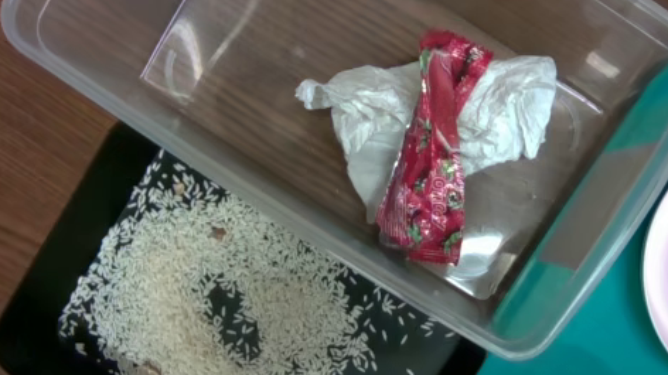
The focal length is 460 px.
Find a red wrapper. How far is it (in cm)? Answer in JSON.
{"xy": [421, 208], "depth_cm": 26.8}
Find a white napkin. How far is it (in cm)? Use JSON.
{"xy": [371, 95], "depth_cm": 26.0}
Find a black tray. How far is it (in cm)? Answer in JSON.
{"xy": [40, 361], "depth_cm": 31.3}
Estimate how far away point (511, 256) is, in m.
0.323
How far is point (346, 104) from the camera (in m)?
0.262
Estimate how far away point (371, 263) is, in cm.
23.0
